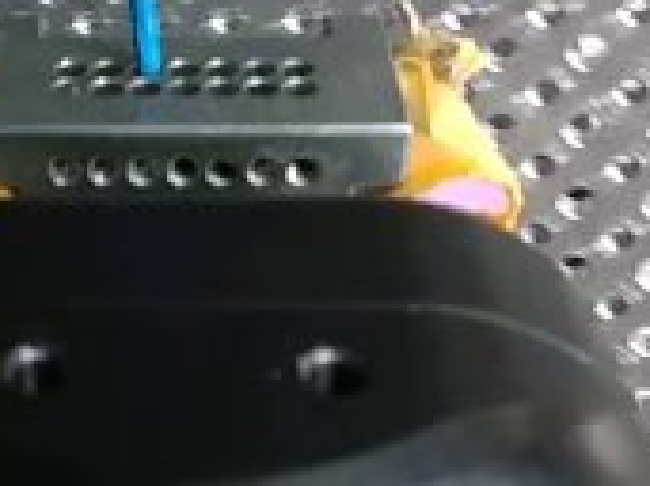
1. How far away does the grey metal connector at column 188, row 108 sit from the point where this was shot (inches)? Just the number.
4.7
2. Depth estimate for the point at column 138, row 252, please. Measure in inches. Just the number.
3.5
3. how far away is the point at column 55, row 313 from the camera in this shot
Measure in inches. Just the number.
3.2
